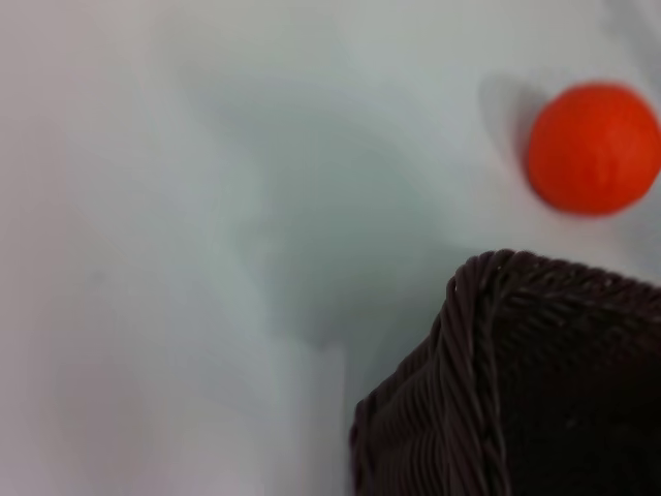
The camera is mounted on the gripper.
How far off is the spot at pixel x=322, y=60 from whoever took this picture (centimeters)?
~31.5 centimeters.
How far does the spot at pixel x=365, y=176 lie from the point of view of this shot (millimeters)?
~305 millimeters.
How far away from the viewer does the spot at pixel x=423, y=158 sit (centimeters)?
~31.9 centimeters.
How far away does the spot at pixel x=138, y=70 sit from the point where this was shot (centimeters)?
~28.2 centimeters.
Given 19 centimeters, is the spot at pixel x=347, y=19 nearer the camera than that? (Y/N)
N.
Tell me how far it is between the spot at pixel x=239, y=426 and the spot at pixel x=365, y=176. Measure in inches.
~5.1 inches.
